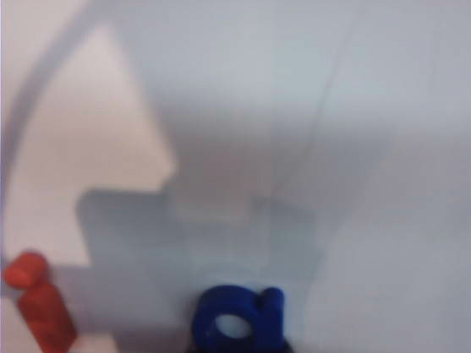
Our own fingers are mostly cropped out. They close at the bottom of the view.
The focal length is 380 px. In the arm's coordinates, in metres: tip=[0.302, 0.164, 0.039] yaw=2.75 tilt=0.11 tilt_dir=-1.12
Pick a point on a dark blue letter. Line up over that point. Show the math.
Dark blue letter: at (238, 333)
Going straight down, the gripper lands at: (239, 350)
Offset right in the image ~ -0.001 m
Offset up in the image ~ 0.002 m
Image right, in the arm's axes = (cos(yaw), sin(yaw)) = (cos(2.75), sin(2.75)) = (-0.924, 0.382)
Image up, in the arm's axes = (-sin(yaw), cos(yaw)) = (-0.382, -0.924)
Move = offset right * image right + offset up * image up = -0.001 * (-0.924, 0.382) + 0.002 * (-0.382, -0.924) = (0.000, -0.002) m
Target = tip + move = (0.302, 0.164) + (0.000, -0.002) = (0.302, 0.162) m
Length of the move = sqrt(0.000**2 + (-0.002)**2) = 0.002 m
Lined up already (within 0.02 m)? 0.002 < 0.02, so yes
